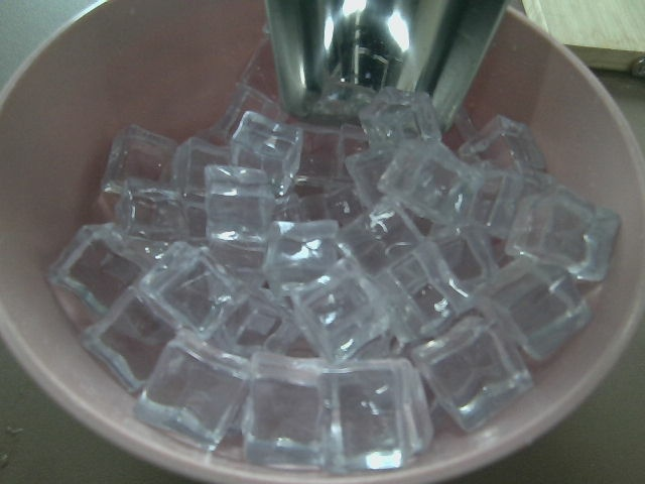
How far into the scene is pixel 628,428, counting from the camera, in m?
0.202

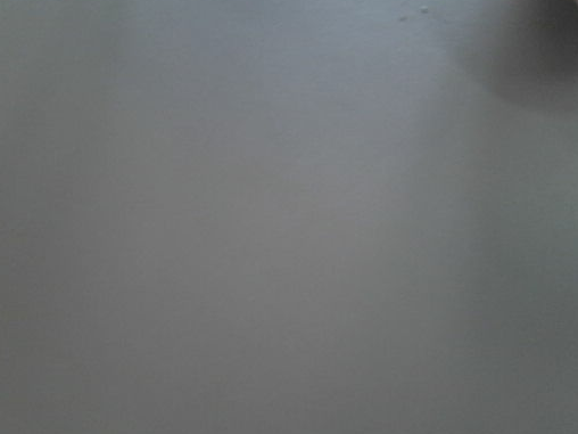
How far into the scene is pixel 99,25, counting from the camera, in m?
0.324

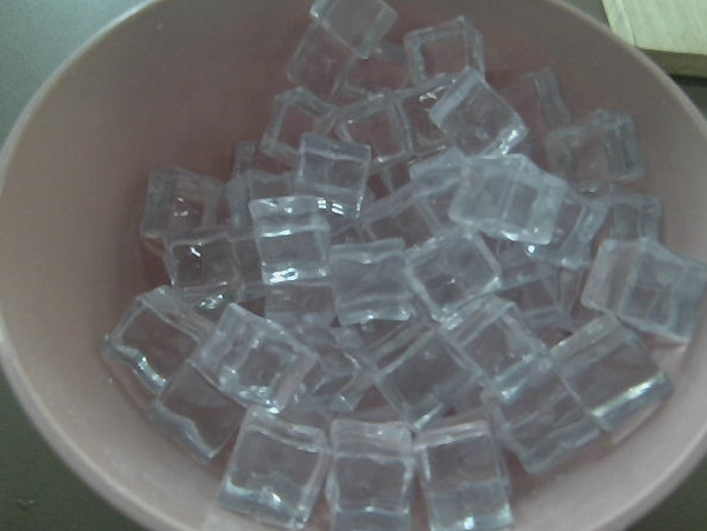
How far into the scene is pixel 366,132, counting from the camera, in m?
0.219

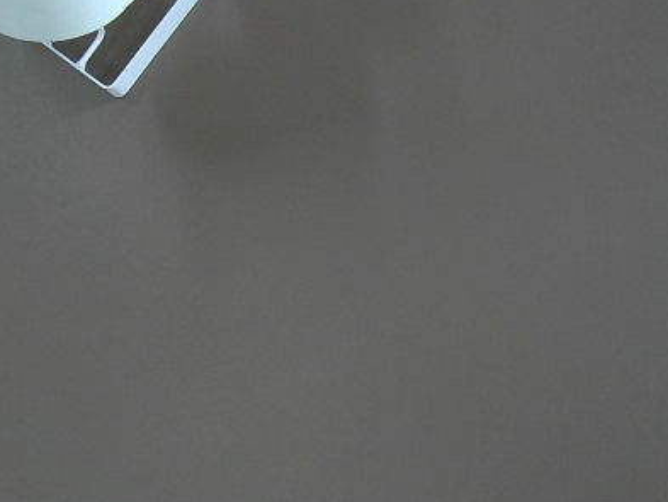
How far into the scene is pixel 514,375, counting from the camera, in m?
0.391

